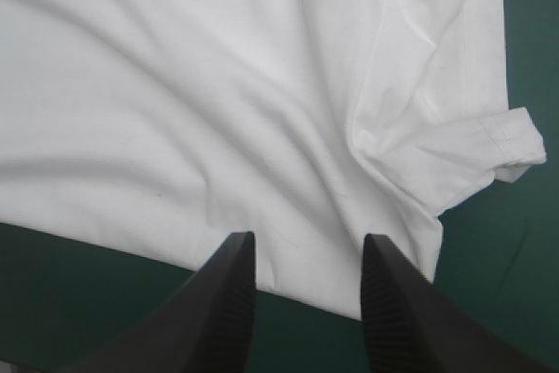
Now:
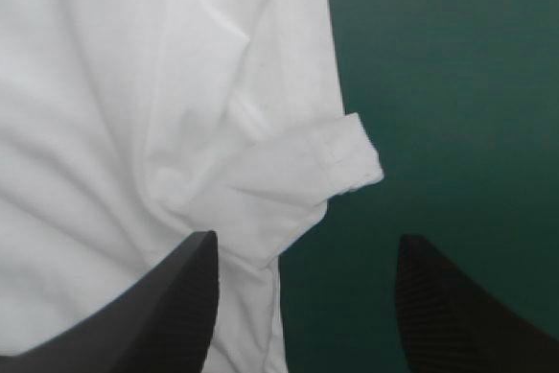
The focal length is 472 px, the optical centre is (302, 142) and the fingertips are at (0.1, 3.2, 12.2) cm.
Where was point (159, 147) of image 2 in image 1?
[365, 111]
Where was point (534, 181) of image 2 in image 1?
out of view
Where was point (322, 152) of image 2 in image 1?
[494, 130]
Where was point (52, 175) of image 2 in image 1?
[276, 131]
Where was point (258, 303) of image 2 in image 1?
[429, 245]
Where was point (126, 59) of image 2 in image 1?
[351, 46]
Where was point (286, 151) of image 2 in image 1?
[463, 127]
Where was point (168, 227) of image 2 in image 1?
[364, 172]
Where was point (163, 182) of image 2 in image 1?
[362, 140]
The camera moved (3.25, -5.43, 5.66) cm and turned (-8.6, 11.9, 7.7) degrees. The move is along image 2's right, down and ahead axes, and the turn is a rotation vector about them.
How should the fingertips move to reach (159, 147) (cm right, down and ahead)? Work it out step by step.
Same point in image 1: (365, 111)
Lens distortion: small
Corrected for the turn = (365, 111) rotated by (8.6, -11.9, -7.7) degrees = (257, 37)
Shift in y = 37 - 147 = -110 px
Pixels from centre = 37 - 142 = -105 px
Depth = (focal length × move down - pixels from centre × move ahead) / shift = (472 × (-5.43) - (-105) × 5.66) / (-110) = (-2562.96 - (-594.3)) / (-110) = -1968.66 / (-110) = 17.9 cm
Right of the camera = (x - centre x) × depth / focal length = (159 - 302) × 17.9 / 472 = -5.4 cm
Down from the camera = (y - centre y) × depth / focal length = (147 - 142) × 17.9 / 472 = 0.2 cm
Offset = (right, down, depth) - fingertips = (-5.4, 0.2, 17.9) - (0.1, 3.2, 12.2) = (-5.5, -3.0, 5.7) cm
If I closed now, would that point be between the fingertips? no
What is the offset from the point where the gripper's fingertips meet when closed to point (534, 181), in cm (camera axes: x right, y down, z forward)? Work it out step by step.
Same point in image 1: out of view, so can't triangulate
Depth by eye ≈ 22.7 cm
Right of the camera ≈ 11.0 cm
Down from the camera ≈ 1.8 cm
Offset = (right, down, depth) - fingertips = (11.0, 1.8, 22.7) - (0.1, 3.2, 12.2) = (10.9, -1.4, 10.5) cm
If I closed now, would that point be between the fingertips? no
